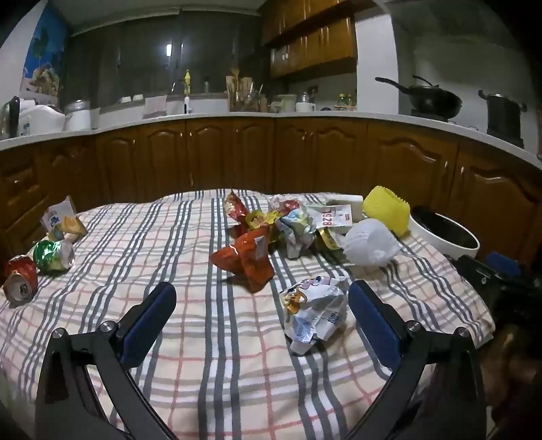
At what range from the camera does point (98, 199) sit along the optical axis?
113.2cm

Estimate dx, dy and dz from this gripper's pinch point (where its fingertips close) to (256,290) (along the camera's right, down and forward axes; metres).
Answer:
(-0.006, 0.045, 0.109)

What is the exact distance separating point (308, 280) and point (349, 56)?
153.6cm

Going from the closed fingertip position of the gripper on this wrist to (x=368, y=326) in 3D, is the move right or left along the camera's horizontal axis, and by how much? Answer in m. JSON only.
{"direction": "right", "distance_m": 0.050}

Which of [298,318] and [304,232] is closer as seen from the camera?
[298,318]

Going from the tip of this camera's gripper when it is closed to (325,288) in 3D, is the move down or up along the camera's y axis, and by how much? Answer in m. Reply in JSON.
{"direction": "down", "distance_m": 0.020}

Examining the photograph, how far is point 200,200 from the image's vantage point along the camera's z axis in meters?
0.500

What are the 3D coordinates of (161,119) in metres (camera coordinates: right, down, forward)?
(-0.702, -0.727, 1.218)

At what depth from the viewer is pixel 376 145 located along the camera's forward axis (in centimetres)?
80.6

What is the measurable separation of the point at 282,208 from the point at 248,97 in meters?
1.748

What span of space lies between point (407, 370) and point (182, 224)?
0.411 meters

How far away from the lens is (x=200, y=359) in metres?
0.153

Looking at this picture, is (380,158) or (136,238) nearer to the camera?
(136,238)

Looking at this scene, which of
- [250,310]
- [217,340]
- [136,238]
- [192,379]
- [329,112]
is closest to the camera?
[192,379]

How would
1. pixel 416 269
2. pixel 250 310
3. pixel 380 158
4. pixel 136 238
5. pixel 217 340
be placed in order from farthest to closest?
pixel 380 158, pixel 136 238, pixel 416 269, pixel 250 310, pixel 217 340

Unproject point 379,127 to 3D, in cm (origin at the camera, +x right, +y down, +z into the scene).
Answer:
(52.9, -42.6, 75.9)

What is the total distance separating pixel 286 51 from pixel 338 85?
0.658m

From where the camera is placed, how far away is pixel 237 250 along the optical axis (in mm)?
240

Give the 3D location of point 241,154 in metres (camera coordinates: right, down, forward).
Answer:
(-0.154, -0.537, 1.570)

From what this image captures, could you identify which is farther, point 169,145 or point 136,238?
point 169,145

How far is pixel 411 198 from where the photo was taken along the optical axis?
700 millimetres

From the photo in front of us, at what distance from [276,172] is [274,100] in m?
0.780

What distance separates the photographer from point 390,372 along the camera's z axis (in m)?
0.127

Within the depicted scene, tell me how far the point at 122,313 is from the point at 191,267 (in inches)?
4.71

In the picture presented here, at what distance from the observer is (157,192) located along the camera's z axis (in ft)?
4.620

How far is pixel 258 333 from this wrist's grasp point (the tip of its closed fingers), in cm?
9.1

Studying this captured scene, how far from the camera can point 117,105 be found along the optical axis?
4.582ft
